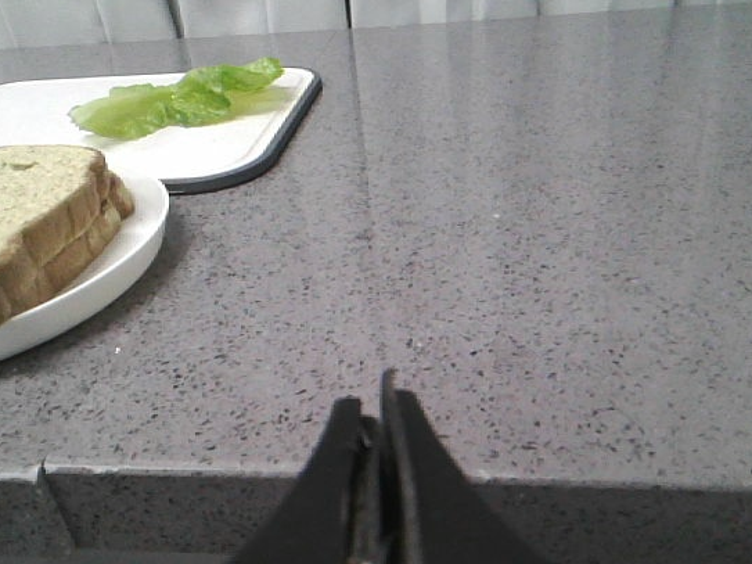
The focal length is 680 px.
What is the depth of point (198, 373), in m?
0.245
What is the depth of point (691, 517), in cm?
18.9
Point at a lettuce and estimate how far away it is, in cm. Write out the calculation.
Pixel: (133, 111)
Edge pixels: (74, 121), (270, 84)
Apparent size = √((270 - 74)² + (121 - 84)²) = 199 px
Actual size ≈ 13.7 cm
Distance = focal length · actual size / apparent size = 680 · 13.7 / 199 = 46.8 cm
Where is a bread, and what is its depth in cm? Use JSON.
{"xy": [18, 215], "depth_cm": 28.0}
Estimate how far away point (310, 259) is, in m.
0.309
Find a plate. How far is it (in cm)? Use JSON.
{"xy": [129, 252], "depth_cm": 28.4}
